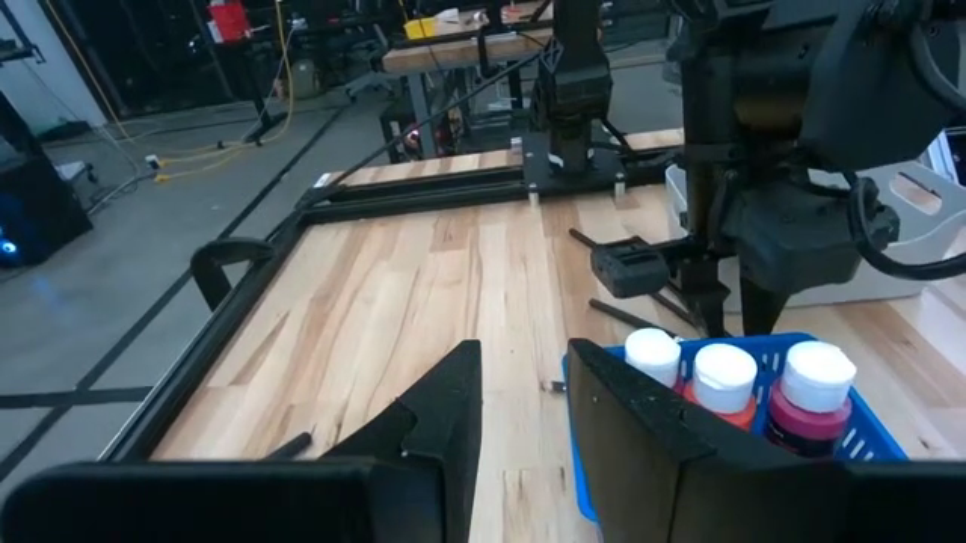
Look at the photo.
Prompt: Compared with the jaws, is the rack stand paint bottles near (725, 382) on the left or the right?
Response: Right.

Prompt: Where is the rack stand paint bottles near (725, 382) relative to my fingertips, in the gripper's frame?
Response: Right by 10.0 centimeters / down by 6.8 centimeters / forward by 9.9 centimeters.

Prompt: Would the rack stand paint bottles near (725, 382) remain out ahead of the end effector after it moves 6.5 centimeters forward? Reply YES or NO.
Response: YES.

